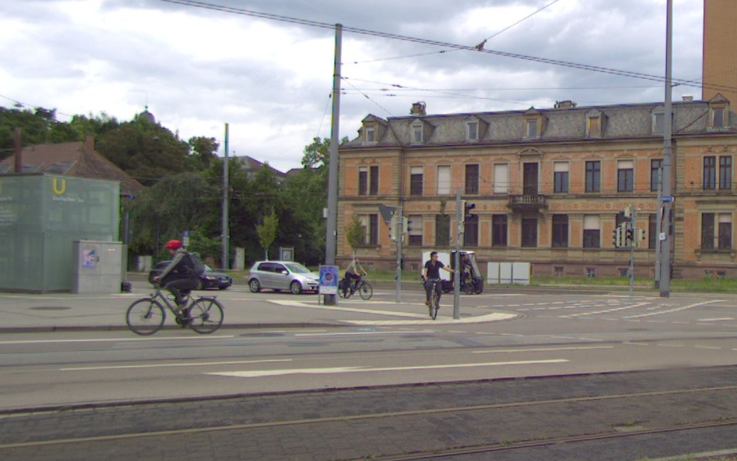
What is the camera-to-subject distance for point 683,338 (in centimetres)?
1259

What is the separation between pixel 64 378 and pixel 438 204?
1641 inches

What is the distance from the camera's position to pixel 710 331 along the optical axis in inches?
544

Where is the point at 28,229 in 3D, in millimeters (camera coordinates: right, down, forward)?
(-11737, 1, 27357)

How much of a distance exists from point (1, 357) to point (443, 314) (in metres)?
10.4

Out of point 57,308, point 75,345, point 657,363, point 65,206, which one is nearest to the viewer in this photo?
point 657,363

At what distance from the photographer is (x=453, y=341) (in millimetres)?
12132

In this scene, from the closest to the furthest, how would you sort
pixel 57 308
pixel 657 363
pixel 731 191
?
pixel 657 363, pixel 57 308, pixel 731 191

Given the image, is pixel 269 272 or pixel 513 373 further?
pixel 269 272

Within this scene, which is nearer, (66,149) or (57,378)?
(57,378)

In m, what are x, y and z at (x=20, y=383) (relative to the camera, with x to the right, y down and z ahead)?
(-3.74, 1.63, 8.47)

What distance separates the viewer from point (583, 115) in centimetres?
5432

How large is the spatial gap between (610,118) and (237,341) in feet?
159

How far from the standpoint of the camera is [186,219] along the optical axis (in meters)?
61.6

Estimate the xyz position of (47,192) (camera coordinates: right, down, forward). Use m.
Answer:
(-11.05, -1.24, 27.20)

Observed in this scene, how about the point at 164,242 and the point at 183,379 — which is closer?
the point at 183,379

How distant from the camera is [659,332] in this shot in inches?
539

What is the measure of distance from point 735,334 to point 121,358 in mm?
10924

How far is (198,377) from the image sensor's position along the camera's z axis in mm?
8779

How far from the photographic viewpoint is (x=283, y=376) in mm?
8650

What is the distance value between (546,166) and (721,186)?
13843 mm

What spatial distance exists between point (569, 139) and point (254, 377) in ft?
164

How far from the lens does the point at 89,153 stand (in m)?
79.6
